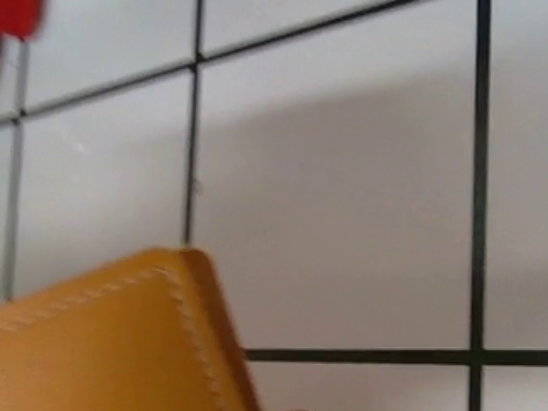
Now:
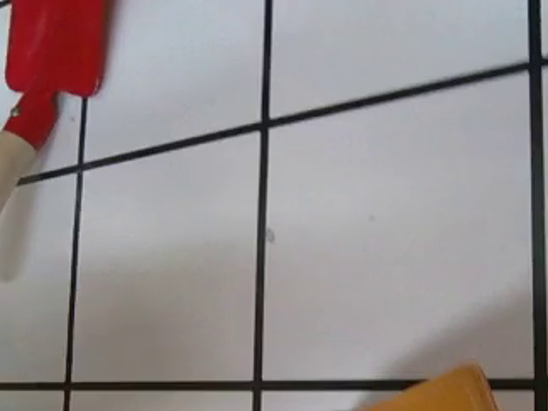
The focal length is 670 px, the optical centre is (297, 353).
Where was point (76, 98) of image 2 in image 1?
[16, 41]
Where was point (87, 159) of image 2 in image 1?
[27, 108]
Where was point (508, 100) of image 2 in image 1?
[450, 21]
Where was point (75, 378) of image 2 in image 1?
hidden
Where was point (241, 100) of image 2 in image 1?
[172, 33]
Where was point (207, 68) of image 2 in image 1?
[141, 1]
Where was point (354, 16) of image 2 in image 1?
out of view
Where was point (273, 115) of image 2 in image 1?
[205, 50]
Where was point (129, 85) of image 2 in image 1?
[66, 24]
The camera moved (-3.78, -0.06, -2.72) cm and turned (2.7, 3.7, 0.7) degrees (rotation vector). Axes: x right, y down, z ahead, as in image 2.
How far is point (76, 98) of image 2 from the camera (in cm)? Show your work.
Same point in image 1: (16, 41)
Lens distortion: small
Without the rotation = (16, 41) rotated by (-2.7, -3.7, -0.7) degrees = (-34, 74)
Shift in x = -34 - 76 = -110 px
Pixels from centre = -34 - 297 = -331 px
Depth = (focal length * move right - pixels from centre * move ahead) / shift = (670 * (-3.78) - (-331) * (-2.72)) / (-110) = (-2532.6 - 900.32) / (-110) = -3432.92 / (-110) = 31.2 cm
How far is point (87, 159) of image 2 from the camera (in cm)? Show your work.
Same point in image 1: (27, 108)
Lens distortion: small
Without the rotation = (27, 108) rotated by (-2.7, -3.7, -0.7) degrees = (-23, 140)
Shift in x = -23 - 87 = -110 px
Pixels from centre = -23 - 297 = -320 px
Depth = (focal length * move right - pixels from centre * move ahead) / shift = (670 * (-3.78) - (-320) * (-2.72)) / (-110) = (-2532.6 - 870.4) / (-110) = -3403 / (-110) = 30.9 cm
